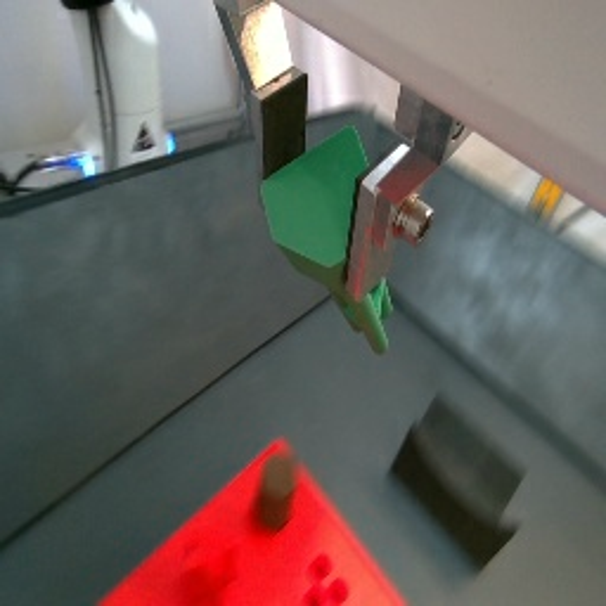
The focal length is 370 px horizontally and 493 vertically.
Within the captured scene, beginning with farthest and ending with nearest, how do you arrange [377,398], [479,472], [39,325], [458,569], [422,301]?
[422,301], [377,398], [479,472], [458,569], [39,325]

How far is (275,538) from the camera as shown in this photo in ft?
1.083

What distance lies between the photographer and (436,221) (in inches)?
25.19

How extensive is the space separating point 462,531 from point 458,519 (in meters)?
0.011

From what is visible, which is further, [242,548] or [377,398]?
[377,398]

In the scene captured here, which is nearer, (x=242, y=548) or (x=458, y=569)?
(x=242, y=548)

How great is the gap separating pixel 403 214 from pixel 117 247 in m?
0.379

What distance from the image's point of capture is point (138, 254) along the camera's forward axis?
16.54 inches

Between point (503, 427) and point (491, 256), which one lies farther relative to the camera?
point (491, 256)

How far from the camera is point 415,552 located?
15.62 inches

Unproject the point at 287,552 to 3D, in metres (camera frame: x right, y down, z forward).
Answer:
(-0.007, 0.163, 0.325)

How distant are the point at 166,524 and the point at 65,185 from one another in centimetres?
28.9

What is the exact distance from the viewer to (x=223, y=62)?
1025mm

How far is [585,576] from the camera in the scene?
0.414 m

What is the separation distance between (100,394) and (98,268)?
0.100 meters

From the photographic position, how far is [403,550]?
395mm

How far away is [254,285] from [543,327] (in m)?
0.432

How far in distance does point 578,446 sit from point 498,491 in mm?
163

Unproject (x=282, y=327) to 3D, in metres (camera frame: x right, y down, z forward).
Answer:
(-0.019, 0.025, 0.549)

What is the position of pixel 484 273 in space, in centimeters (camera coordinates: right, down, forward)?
(30.4, -3.9, 59.6)

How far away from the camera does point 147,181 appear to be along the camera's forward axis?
43.2 cm

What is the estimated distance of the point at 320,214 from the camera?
0.430 ft

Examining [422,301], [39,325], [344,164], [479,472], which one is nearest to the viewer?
[344,164]
